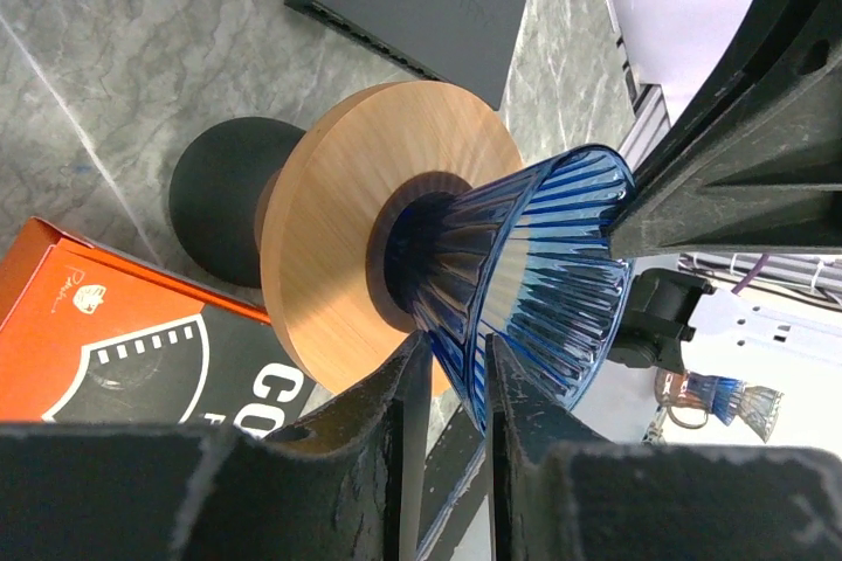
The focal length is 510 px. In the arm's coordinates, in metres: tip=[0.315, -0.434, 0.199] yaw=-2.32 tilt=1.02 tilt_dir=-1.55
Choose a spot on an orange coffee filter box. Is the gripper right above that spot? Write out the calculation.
Orange coffee filter box: at (122, 347)
Where the gripper would land: (377, 314)
Gap right in the image ≈ -0.056 m
Gap up in the image ≈ -0.019 m
Image right, in the arm's axes = (cos(yaw), sin(yaw)) = (cos(-2.32), sin(-2.32)) = (-0.681, -0.732)
Image up, in the arm's axes = (-sin(yaw), cos(yaw)) = (0.732, -0.681)
Move = gap right · image right + gap up · image up = -0.056 · (-0.681, -0.732) + (-0.019) · (0.732, -0.681) = (0.024, 0.054) m
Goal = tip + move = (0.315, -0.434) + (0.024, 0.054) = (0.339, -0.380) m
Distance to move = √(0.024² + 0.054²) = 0.059 m
Lined up (within 0.02 m)? 0.059 ≥ 0.02, so no
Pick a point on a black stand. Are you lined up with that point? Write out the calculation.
Black stand: at (235, 154)
Where the gripper would land: (377, 314)
Gap right in the image ≈ 0.008 m (measured in the arm's xy plane; from this camera angle, the point appears left of the landing spot)
Gap up in the image ≈ 0.053 m
Image right, in the arm's axes = (cos(yaw), sin(yaw)) = (cos(-2.32), sin(-2.32)) = (-0.681, -0.732)
Image up, in the arm's axes = (-sin(yaw), cos(yaw)) = (0.732, -0.681)
Move = gap right · image right + gap up · image up = 0.008 · (-0.681, -0.732) + 0.053 · (0.732, -0.681) = (0.033, -0.042) m
Goal = tip + move = (0.315, -0.434) + (0.033, -0.042) = (0.348, -0.476) m
Distance to move = √(0.033² + (-0.042)²) = 0.053 m
Lined up (within 0.02 m)? 0.053 ≥ 0.02, so no
